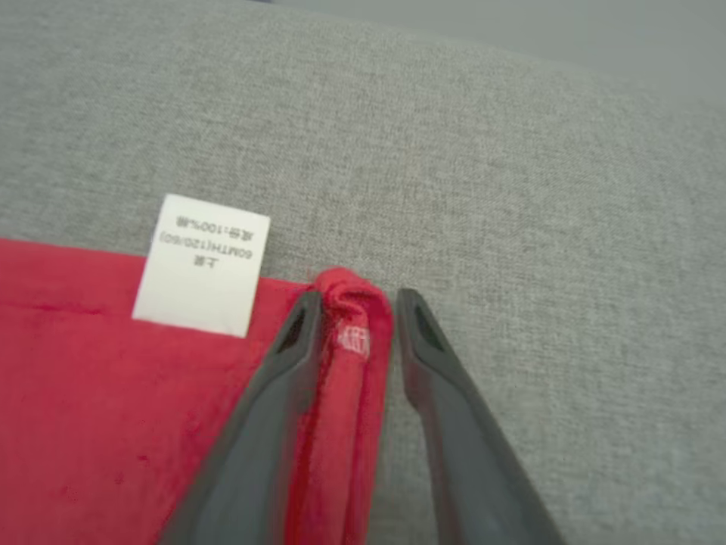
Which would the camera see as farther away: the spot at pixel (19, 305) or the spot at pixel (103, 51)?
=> Between the spot at pixel (19, 305) and the spot at pixel (103, 51), the one lying at greater depth is the spot at pixel (103, 51).
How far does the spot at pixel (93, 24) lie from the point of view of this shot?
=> The spot at pixel (93, 24) has a depth from the camera of 13.8 cm.
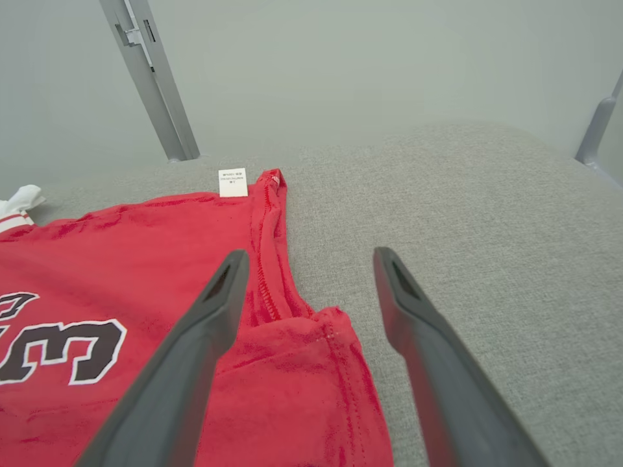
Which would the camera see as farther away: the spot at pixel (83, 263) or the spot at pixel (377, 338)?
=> Between the spot at pixel (83, 263) and the spot at pixel (377, 338), the one lying at greater depth is the spot at pixel (83, 263).
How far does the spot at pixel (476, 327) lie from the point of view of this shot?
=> The spot at pixel (476, 327) has a depth from the camera of 19.4 cm.
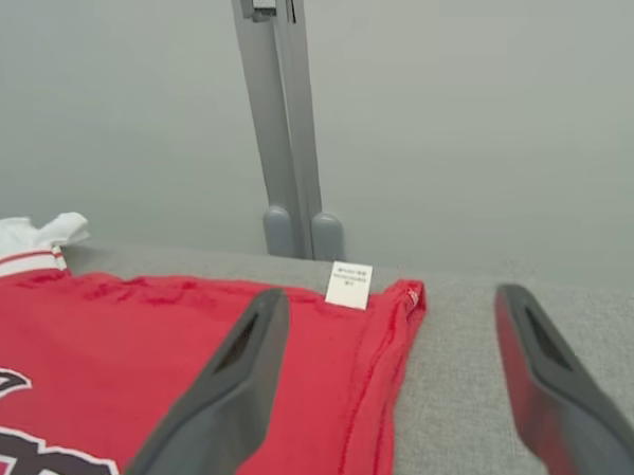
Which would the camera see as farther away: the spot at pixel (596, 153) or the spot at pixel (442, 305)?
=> Between the spot at pixel (596, 153) and the spot at pixel (442, 305), the one lying at greater depth is the spot at pixel (596, 153).
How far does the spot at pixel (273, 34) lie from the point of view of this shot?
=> The spot at pixel (273, 34) has a depth from the camera of 58.1 cm.
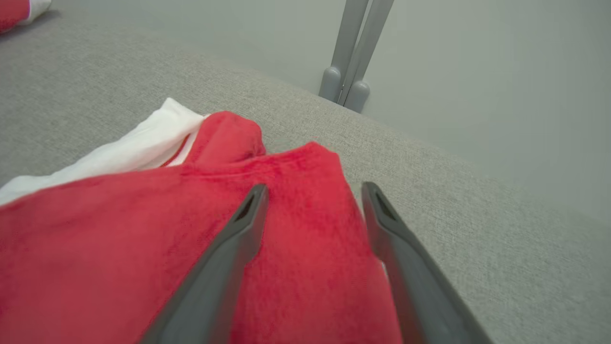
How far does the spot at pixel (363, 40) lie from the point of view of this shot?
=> The spot at pixel (363, 40) has a depth from the camera of 44.1 cm.
